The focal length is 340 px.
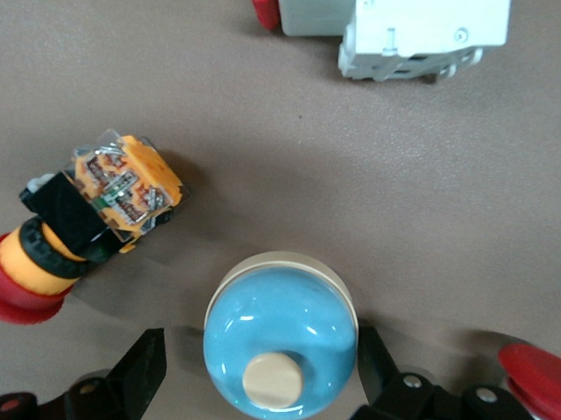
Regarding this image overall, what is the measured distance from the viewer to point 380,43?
0.323 feet

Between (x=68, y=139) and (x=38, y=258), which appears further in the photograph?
(x=68, y=139)

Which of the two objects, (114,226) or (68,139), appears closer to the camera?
(114,226)

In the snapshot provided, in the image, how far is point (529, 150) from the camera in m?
0.133

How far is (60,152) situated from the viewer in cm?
14.4

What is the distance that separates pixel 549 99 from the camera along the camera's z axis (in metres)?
0.130

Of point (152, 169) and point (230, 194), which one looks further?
point (230, 194)

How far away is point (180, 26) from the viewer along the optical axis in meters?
0.133

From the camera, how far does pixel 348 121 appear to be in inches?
5.32

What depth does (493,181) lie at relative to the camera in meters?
0.136

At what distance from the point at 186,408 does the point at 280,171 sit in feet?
0.396

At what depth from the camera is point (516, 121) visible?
13.2cm

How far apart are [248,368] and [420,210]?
9.0 centimetres

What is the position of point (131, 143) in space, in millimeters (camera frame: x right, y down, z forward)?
(-53, -24, 122)

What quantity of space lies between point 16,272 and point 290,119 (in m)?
0.114

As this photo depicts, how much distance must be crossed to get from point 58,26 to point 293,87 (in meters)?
0.096

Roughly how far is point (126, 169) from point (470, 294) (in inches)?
5.70

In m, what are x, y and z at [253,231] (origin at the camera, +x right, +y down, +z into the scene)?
(-0.011, 0.009, 0.145)

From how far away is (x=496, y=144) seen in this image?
0.437ft

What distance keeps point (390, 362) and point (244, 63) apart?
0.124m

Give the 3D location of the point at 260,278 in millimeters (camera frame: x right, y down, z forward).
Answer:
(-7, 25, 126)
